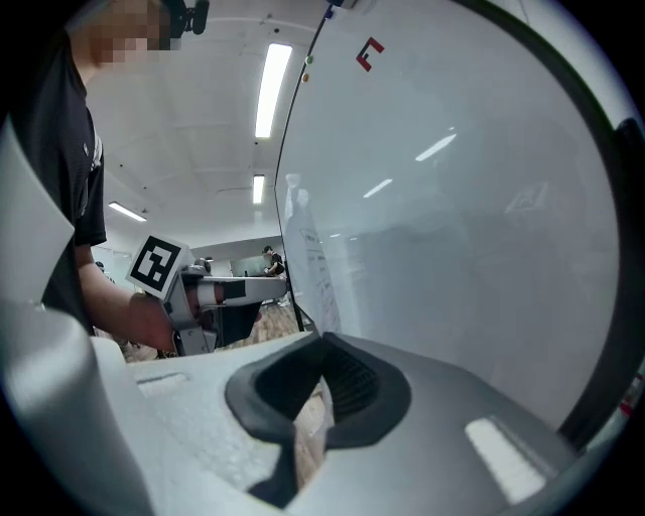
Prompt: If you measured straight from point <438, 221> to point <267, 323> with a ruler, what would you get (cm)? Leave out the unit.
Response: 353.8

Prompt: How much farther off is point <224, 166> than point <387, 197> (cm)? Leave out the unit.
Response: 277.2

Prompt: Determine whether point <267, 323> is positioned farther from the camera than point <320, 169>. Yes or no?
Response: yes

Prompt: Does the gap between the lens and point <438, 221> exceed 20cm? Yes or no?
Response: no

Prompt: Determine the distance from point <381, 183> to point <387, 197>. In cm, please. Leave out the unit.
Response: 2.1

Prompt: How far does point <320, 169> sit from point <224, 166> (cm)? Leave out the unit.
Response: 403.2

Prompt: Quick one: depth of point <289, 154> (cm)? Leave out the unit.
Response: 57.4

